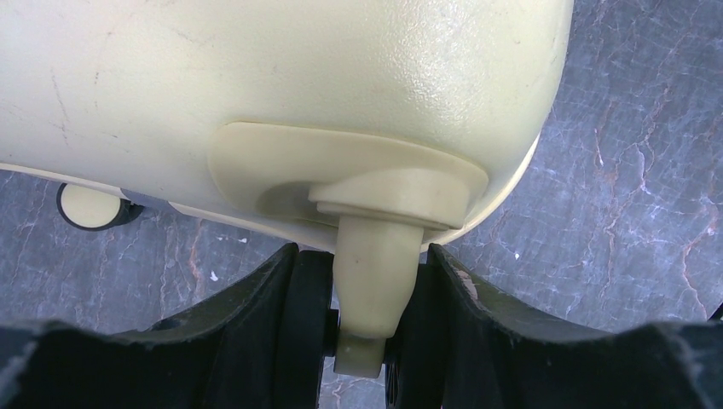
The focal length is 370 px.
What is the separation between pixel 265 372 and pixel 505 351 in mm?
62

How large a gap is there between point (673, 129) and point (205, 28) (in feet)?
1.247

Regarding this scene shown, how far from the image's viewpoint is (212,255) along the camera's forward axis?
1.187ft

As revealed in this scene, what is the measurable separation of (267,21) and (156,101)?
3.8 centimetres

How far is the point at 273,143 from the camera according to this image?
9.9cm

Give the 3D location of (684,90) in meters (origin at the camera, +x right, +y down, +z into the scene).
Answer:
(0.273, -0.099, 0.314)

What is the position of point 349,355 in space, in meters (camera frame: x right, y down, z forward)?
(-0.006, 0.048, 0.117)

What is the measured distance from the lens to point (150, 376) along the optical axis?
0.163 ft

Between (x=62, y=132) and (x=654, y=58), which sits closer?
(x=62, y=132)

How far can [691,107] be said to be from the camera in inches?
12.35

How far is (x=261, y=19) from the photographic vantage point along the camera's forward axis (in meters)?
0.085

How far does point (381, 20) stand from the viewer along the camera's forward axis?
83 mm

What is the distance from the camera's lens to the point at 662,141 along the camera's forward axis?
0.316 m

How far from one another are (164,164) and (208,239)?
0.272 m

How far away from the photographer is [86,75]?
95 mm

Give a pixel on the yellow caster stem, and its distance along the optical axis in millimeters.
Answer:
(375, 264), 105 millimeters

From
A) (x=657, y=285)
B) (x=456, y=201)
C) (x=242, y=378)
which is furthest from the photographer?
(x=657, y=285)

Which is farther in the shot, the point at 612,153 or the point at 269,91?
the point at 612,153
